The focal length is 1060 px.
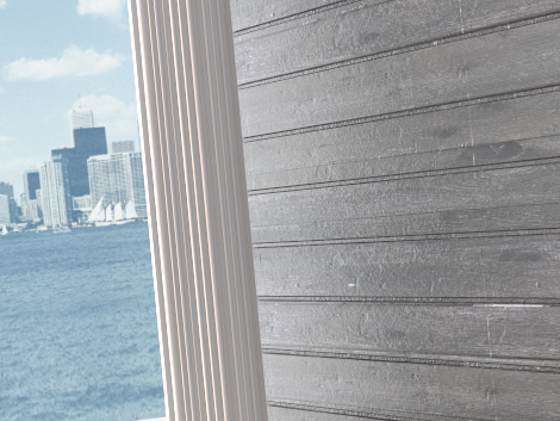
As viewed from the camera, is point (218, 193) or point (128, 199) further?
point (128, 199)

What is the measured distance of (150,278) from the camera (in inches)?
1246

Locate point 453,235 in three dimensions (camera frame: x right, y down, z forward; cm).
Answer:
(34, 5, 212)

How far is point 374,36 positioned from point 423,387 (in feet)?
2.38

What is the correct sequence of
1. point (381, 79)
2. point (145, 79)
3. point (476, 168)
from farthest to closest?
point (145, 79), point (381, 79), point (476, 168)

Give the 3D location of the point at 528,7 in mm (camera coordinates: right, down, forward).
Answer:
(441, -362, 1962)

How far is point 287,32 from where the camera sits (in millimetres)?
2397

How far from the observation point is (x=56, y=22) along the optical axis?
102 ft

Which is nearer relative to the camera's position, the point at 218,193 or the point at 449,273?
the point at 449,273

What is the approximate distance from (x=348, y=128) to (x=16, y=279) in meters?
29.6

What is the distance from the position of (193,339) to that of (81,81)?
29.1 meters

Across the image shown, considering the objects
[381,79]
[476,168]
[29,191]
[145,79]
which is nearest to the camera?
[476,168]

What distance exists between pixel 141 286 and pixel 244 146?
29.4 m

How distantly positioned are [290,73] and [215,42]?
75cm

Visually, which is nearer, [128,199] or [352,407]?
[352,407]

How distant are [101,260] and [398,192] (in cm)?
2966

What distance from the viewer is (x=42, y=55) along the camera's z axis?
3097 centimetres

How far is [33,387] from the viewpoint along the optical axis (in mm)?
30746

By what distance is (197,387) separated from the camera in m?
2.97

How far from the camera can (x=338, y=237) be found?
2.33 meters

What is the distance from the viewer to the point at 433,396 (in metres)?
2.18

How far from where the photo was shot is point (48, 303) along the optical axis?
101ft

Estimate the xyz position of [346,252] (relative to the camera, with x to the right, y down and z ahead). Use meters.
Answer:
(0.14, 0.09, 2.32)
